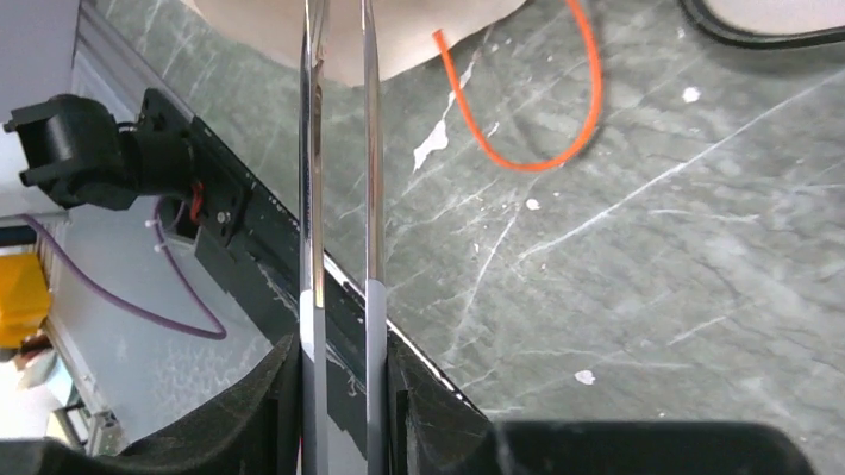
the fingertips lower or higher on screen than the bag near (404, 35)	lower
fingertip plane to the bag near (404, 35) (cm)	24.8
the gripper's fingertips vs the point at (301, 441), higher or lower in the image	higher
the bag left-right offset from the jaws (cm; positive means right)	2.6
